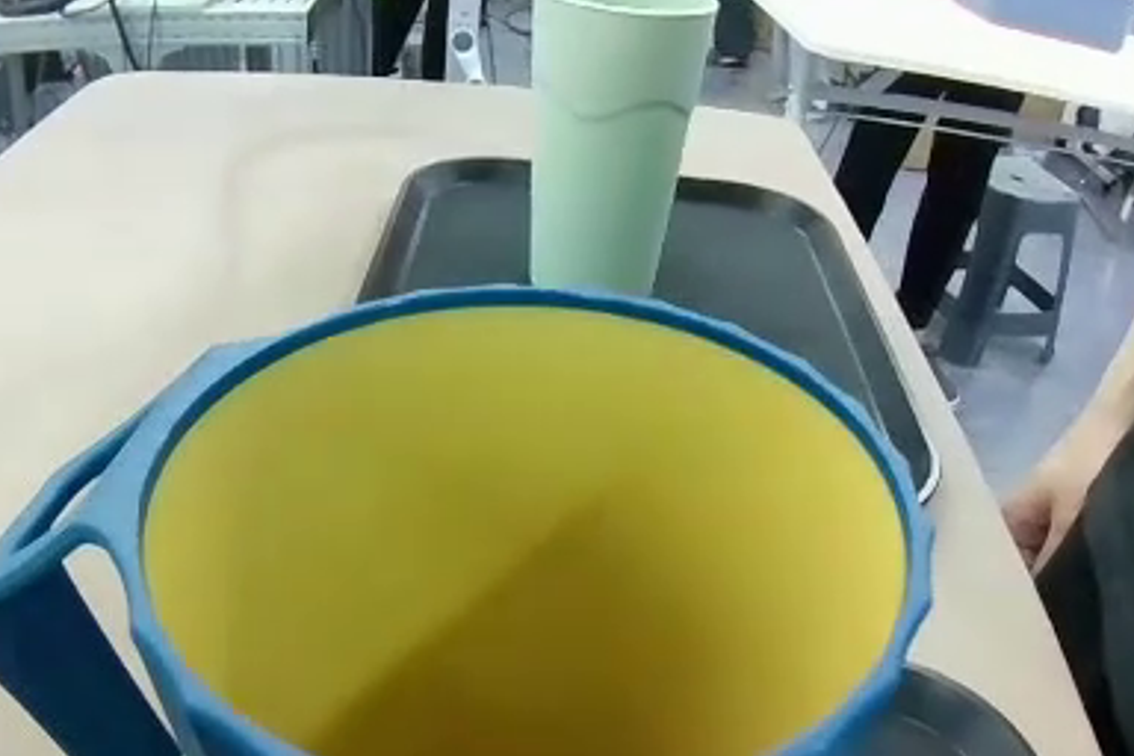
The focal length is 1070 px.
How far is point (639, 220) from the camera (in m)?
0.51
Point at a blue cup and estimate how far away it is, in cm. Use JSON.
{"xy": [527, 592], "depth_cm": 14.8}
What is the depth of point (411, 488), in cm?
13.6
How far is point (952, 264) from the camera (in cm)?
209.0
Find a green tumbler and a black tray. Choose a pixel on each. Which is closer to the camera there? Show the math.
Green tumbler: at (618, 63), depth ≈ 45.4 cm
Black tray: at (757, 261), depth ≈ 60.7 cm
Compare the depths: 45.4 < 60.7
Closer: green tumbler
